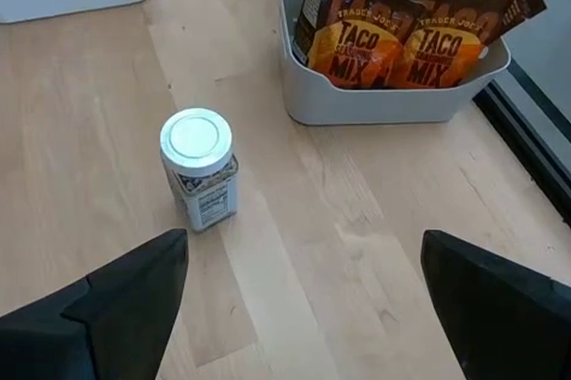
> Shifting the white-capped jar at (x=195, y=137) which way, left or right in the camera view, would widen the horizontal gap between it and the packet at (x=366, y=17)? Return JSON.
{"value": "left"}
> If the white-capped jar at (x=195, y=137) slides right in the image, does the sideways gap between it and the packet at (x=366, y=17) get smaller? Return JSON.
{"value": "yes"}
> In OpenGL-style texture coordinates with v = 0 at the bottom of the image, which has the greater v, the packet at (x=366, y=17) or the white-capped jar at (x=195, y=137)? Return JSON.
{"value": "the packet"}
